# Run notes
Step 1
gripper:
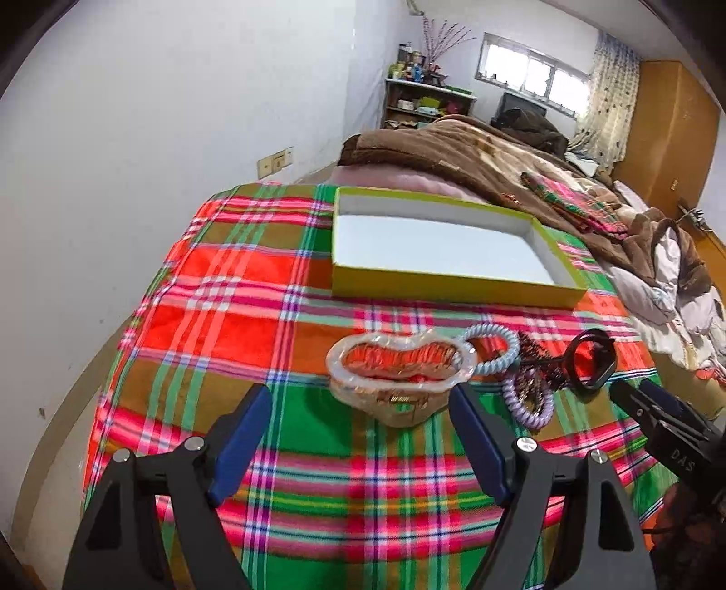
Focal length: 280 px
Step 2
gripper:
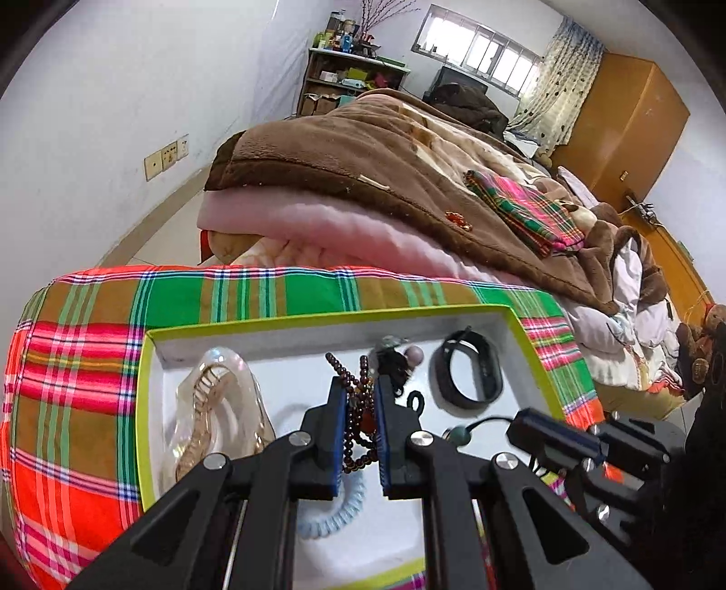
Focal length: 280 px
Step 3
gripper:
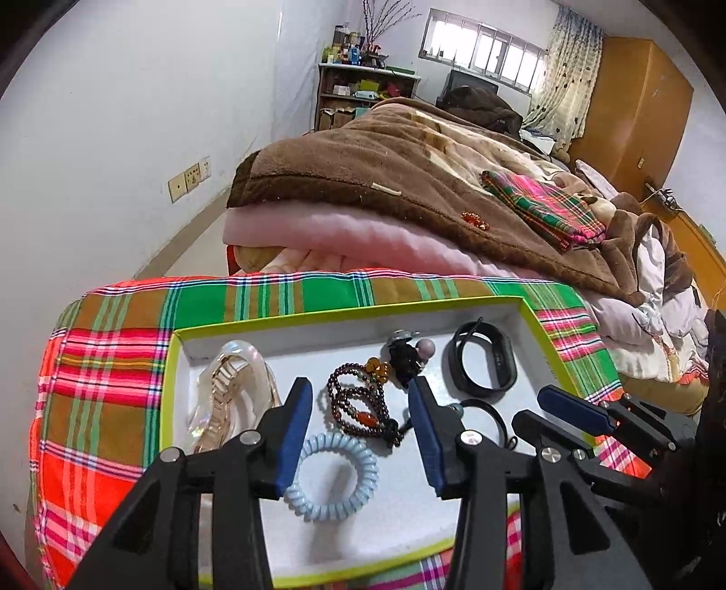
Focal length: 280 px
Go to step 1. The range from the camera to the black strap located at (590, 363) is 20 centimeters.
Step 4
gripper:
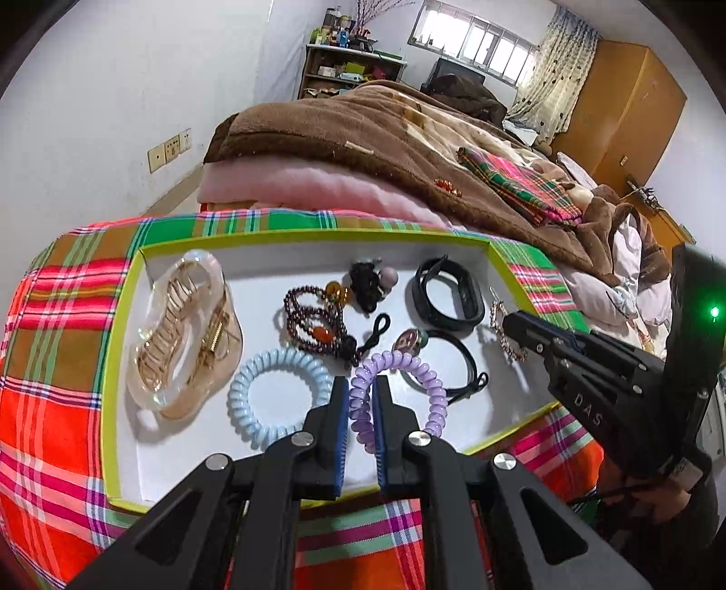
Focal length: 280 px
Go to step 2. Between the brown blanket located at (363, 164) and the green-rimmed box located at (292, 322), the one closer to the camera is the green-rimmed box.
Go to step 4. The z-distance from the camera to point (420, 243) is 21 centimeters.
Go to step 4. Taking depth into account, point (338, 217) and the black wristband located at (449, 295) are 12 centimeters apart.
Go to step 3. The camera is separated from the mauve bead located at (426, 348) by 19 centimeters.
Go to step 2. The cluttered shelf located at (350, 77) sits 152 centimeters from the camera.
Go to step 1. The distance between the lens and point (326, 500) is 13 centimeters.
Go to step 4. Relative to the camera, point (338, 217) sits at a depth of 24 centimeters.
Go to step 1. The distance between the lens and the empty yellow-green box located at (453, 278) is 22 centimeters.
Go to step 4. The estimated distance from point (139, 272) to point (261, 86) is 164 centimeters.
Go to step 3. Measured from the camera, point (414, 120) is 76 centimeters away.
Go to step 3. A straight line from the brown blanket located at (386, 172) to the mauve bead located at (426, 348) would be 29 centimeters long.
